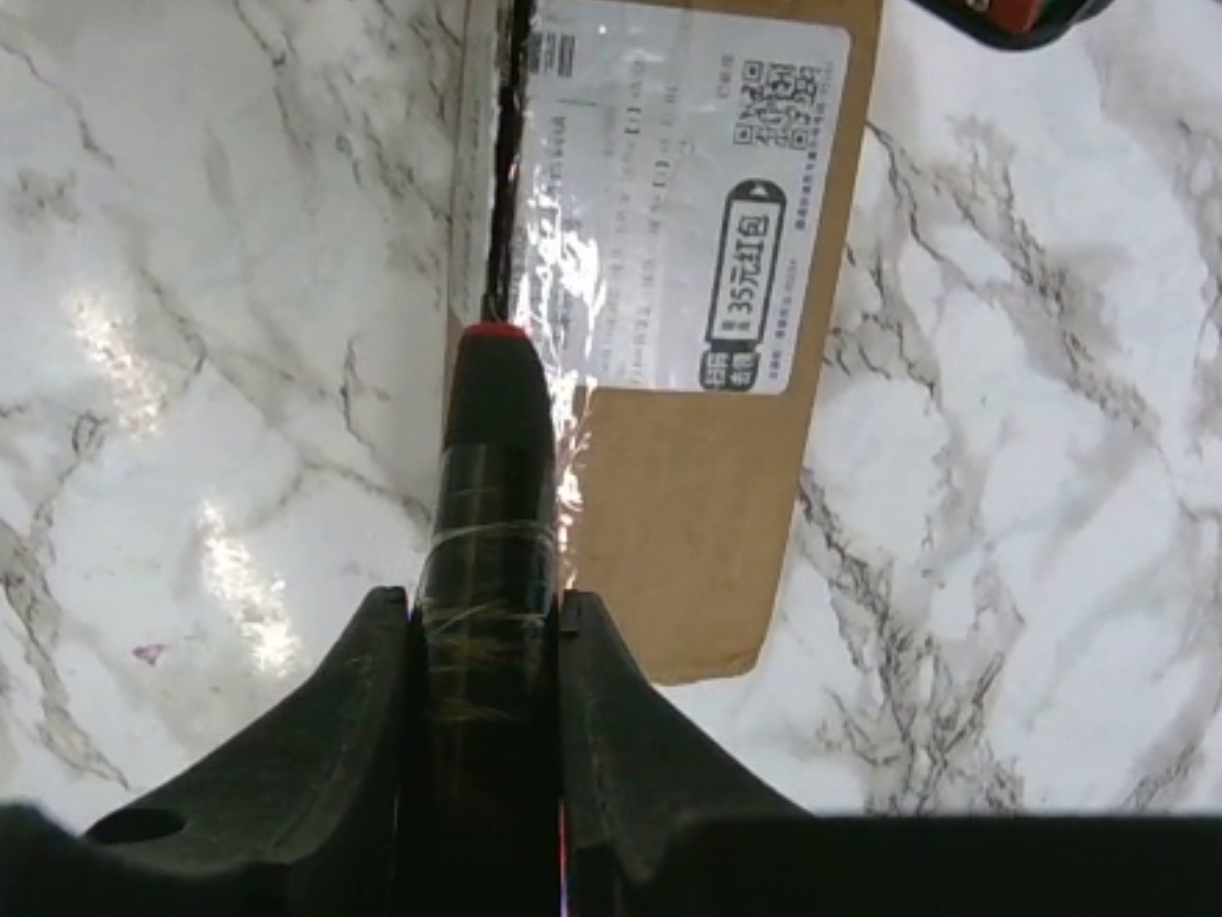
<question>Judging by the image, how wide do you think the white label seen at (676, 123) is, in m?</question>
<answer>Just about 0.062 m.</answer>
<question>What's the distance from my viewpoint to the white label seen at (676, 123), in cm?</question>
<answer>It's 21.1 cm away.</answer>
